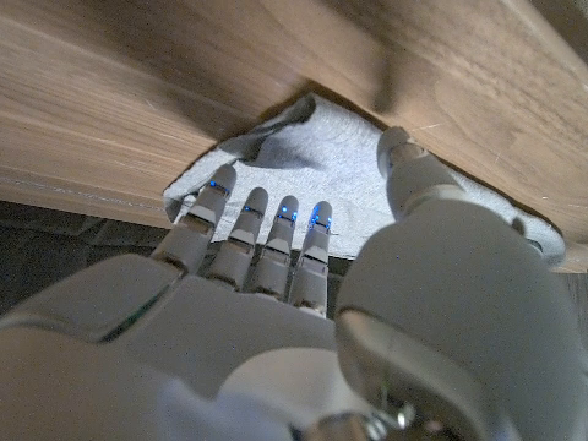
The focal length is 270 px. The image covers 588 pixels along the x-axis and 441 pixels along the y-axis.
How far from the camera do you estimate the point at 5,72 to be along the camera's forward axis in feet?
0.474

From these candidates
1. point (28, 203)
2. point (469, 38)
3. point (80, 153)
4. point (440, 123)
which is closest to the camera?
point (469, 38)

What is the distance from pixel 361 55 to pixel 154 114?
0.128 meters

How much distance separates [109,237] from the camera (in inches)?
24.79

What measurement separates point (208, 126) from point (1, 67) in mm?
105

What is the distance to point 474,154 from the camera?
0.174 meters

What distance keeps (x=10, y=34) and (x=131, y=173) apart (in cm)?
17.3

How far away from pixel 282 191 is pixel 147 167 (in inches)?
5.47

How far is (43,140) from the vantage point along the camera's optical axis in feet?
0.743

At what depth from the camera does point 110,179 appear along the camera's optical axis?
12.39 inches

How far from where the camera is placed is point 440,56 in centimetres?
10.6

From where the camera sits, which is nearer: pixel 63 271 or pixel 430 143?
pixel 430 143

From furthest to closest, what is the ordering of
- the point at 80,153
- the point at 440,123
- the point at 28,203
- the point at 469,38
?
the point at 28,203
the point at 80,153
the point at 440,123
the point at 469,38

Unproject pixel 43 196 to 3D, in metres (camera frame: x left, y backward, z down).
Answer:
(0.436, -0.465, -0.038)

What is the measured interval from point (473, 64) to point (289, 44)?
0.072m

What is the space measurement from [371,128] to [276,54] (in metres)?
0.063

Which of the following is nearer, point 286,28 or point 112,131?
point 286,28

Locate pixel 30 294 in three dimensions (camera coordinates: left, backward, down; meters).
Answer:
(0.560, -0.561, 0.146)

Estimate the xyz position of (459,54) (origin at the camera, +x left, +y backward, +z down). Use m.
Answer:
(-0.062, -0.104, -0.057)

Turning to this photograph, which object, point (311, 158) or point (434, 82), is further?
point (311, 158)

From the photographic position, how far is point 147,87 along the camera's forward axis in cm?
14.4

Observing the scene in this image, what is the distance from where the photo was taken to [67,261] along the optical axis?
0.593 meters

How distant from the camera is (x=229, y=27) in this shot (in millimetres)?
104
